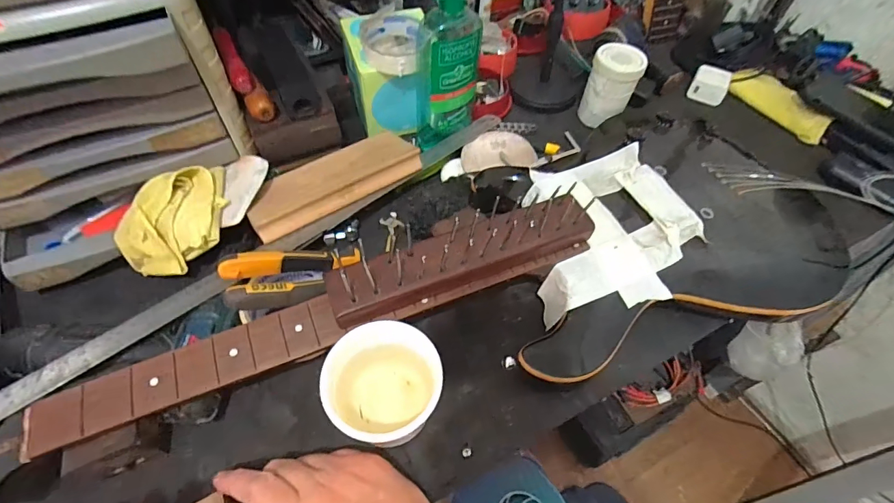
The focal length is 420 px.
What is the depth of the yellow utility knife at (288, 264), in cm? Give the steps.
Edge pixels: (216, 268), (360, 254)
True size across the line of sight ~ 13.8 cm
Size in pixels = sqrt((360 - 216)**2 + (268 - 254)**2) = 145 px
Depth = focal length * true size / size in pixels = 420 * 13.8 / 145 = 40.0 cm
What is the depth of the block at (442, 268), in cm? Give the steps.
Edge pixels: (329, 300), (585, 207)
True size across the line of sight ~ 25.3 cm
Size in pixels = sqrt((585 - 329)**2 + (300 - 207)**2) = 272 px
Depth = focal length * true size / size in pixels = 420 * 25.3 / 272 = 39.1 cm
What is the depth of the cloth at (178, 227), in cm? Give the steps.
Edge pixels: (113, 233), (220, 232)
True size across the line of sight ~ 11.6 cm
Size in pixels = sqrt((220 - 113)**2 + (233 - 232)**2) = 107 px
Depth = focal length * true size / size in pixels = 420 * 11.6 / 107 = 45.5 cm
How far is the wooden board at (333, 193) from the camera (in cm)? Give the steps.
Edge pixels: (250, 223), (412, 145)
True size across the line of sight ~ 20.9 cm
Size in pixels = sqrt((412 - 250)**2 + (223 - 145)**2) = 180 px
Depth = focal length * true size / size in pixels = 420 * 20.9 / 180 = 48.8 cm
